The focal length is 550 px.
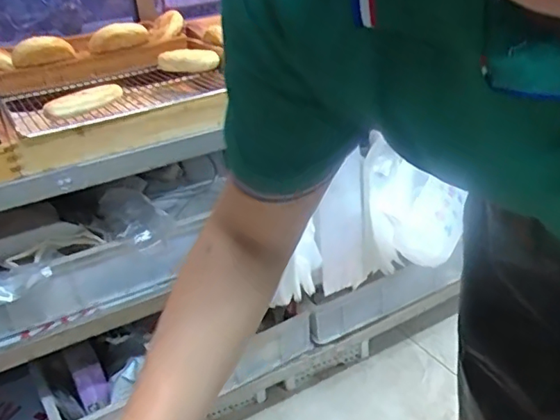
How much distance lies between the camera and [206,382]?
0.408m

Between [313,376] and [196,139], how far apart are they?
73.6 centimetres

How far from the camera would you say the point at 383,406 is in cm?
138.4

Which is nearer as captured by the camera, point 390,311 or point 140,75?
point 140,75

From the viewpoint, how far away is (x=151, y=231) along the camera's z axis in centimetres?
104.2

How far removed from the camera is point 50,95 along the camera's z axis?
3.323 ft

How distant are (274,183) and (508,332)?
325 mm

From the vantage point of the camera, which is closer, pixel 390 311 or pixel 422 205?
pixel 422 205

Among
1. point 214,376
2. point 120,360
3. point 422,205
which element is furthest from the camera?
point 120,360

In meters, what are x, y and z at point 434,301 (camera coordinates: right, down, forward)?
(0.415, 0.245, 1.482)

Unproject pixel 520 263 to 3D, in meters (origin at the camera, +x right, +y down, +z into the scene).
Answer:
(0.209, 0.046, 0.479)

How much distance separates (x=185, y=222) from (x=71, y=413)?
48.0 cm

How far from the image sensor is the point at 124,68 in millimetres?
1069

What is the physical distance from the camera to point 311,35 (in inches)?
10.26

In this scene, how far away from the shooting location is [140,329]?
1.219 m

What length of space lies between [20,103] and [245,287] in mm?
704

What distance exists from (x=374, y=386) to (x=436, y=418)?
18.1 cm

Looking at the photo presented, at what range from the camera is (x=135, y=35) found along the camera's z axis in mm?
1117

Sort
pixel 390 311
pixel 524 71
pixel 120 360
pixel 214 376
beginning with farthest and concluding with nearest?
pixel 390 311 > pixel 120 360 > pixel 214 376 > pixel 524 71

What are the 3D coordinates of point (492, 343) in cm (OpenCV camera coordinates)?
(21.2, 13.3, 55.1)

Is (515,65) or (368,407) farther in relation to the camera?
(368,407)

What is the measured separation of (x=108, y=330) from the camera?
3.780ft

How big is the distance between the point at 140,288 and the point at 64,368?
252mm
